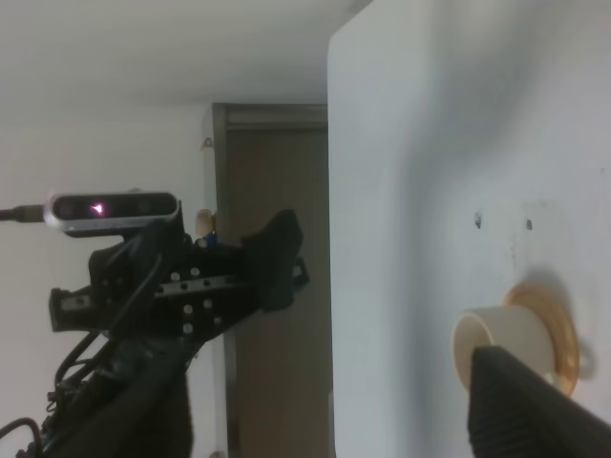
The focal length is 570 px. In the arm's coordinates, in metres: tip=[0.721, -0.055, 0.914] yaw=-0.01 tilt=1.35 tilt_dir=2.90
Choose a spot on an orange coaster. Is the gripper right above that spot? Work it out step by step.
Orange coaster: pixel (531, 296)
Where the gripper would land: right of the image
Error right in the image ~ -0.185 m
Error up in the image ~ -0.045 m
Image right, in the arm's axes = (cos(yaw), sin(yaw)) = (cos(-0.01), sin(-0.01)) = (1.000, -0.010)
Image up, in the arm's axes = (-sin(yaw), cos(yaw)) = (0.010, 1.000)
Move = error right * image right + error up * image up = -0.185 * (1.000, -0.010) + (-0.045) * (0.010, 1.000) = (-0.185, -0.043) m
Goal = tip + move = (0.721, -0.055) + (-0.185, -0.043) = (0.536, -0.098) m
Length of the move = sqrt((-0.185)**2 + (-0.043)**2) = 0.190 m
Lined up (within 0.02 m)? 0.190 >= 0.02, so no
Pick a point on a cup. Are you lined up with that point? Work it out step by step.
Cup: pixel (514, 328)
Where the gripper would land: right of the image
Error right in the image ~ -0.165 m
Error up in the image ~ -0.057 m
Image right, in the arm's axes = (cos(yaw), sin(yaw)) = (cos(-0.01), sin(-0.01)) = (1.000, -0.010)
Image up, in the arm's axes = (-sin(yaw), cos(yaw)) = (0.010, 1.000)
Move = error right * image right + error up * image up = -0.165 * (1.000, -0.010) + (-0.057) * (0.010, 1.000) = (-0.166, -0.055) m
Goal = tip + move = (0.721, -0.055) + (-0.166, -0.055) = (0.555, -0.110) m
Length of the move = sqrt((-0.166)**2 + (-0.055)**2) = 0.175 m
Lined up (within 0.02 m)? 0.175 >= 0.02, so no
